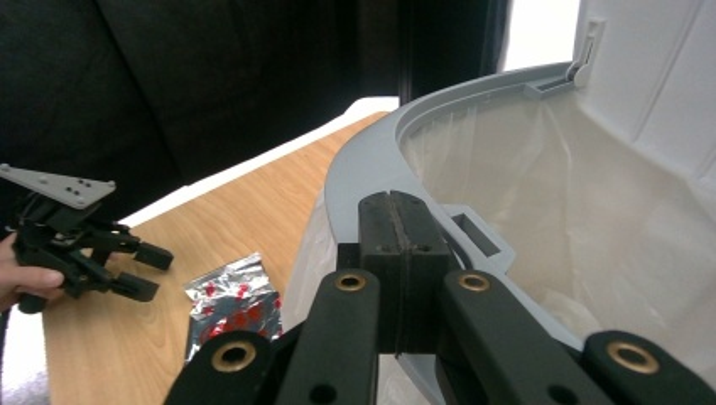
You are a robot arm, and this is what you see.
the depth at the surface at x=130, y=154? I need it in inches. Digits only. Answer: 45.8
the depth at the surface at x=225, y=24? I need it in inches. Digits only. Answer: 45.3
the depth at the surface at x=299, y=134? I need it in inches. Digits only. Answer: 60.8
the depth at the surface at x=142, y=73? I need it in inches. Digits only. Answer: 42.6
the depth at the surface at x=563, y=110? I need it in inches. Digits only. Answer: 8.4
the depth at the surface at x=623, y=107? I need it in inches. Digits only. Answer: 7.3
